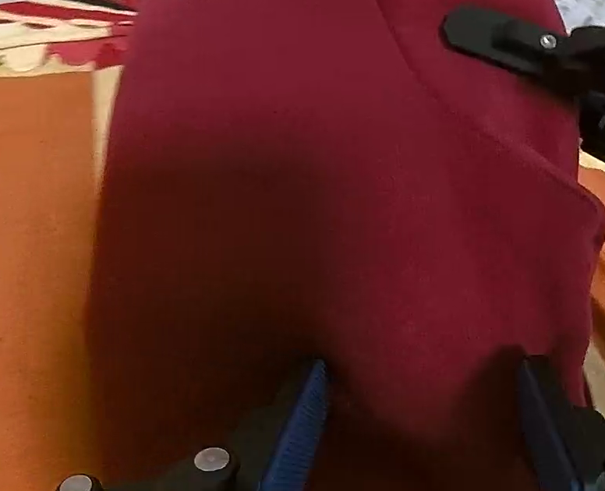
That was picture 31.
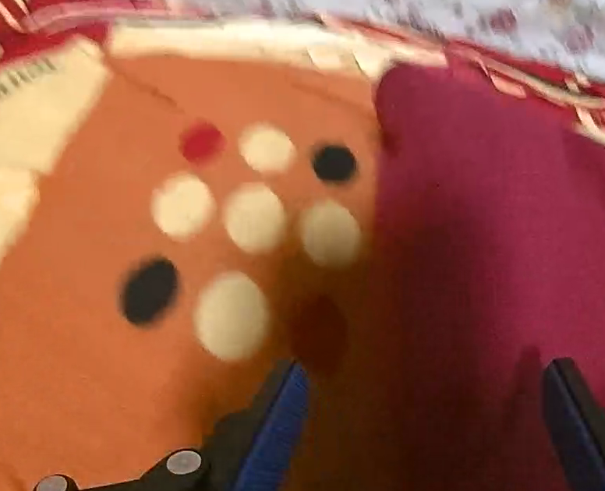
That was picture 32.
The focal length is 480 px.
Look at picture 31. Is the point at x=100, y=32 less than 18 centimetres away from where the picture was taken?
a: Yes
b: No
b
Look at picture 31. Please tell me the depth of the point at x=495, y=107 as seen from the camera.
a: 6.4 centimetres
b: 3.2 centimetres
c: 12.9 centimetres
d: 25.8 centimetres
c
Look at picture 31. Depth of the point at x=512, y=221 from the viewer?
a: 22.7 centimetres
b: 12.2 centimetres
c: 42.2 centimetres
b
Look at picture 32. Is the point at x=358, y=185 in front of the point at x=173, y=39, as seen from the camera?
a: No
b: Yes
b
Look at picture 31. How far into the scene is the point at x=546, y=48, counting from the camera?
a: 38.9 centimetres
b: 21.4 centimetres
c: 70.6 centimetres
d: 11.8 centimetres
d
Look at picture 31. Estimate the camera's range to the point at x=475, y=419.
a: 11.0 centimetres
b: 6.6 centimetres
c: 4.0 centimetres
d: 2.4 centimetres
a
